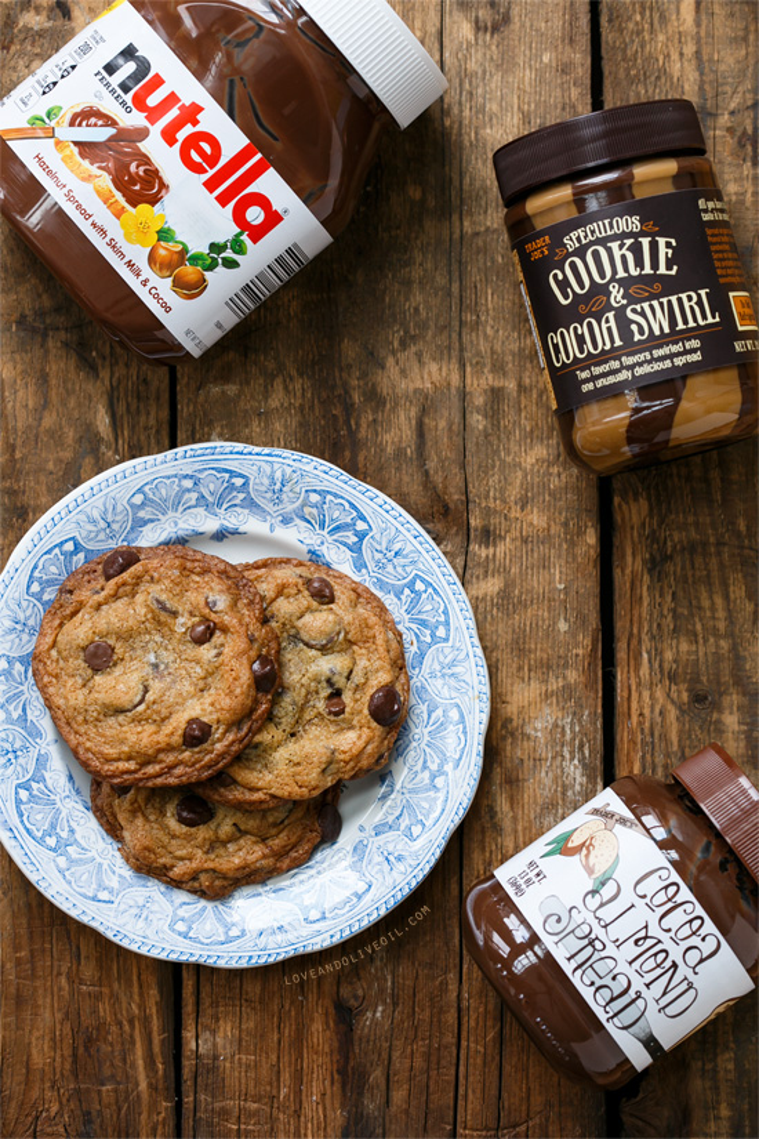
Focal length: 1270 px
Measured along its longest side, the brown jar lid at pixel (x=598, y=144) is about 2.8 inches.
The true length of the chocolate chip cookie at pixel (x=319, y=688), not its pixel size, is 3.3 inches.
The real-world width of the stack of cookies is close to 5.2 inches.
